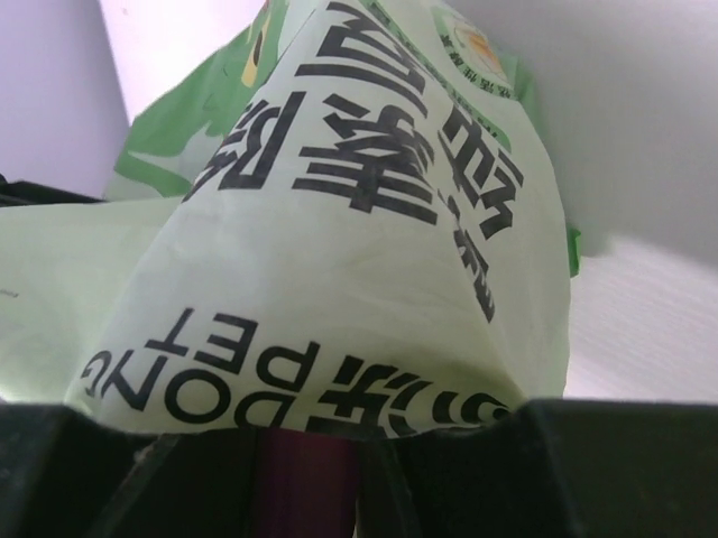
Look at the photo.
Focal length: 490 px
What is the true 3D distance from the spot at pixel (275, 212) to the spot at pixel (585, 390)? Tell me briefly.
It comes to 7.2 inches.
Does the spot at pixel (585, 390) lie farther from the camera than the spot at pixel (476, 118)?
yes
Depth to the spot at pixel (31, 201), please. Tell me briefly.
Close to 7.1 inches.
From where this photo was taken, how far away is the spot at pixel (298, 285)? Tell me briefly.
2.9 inches.
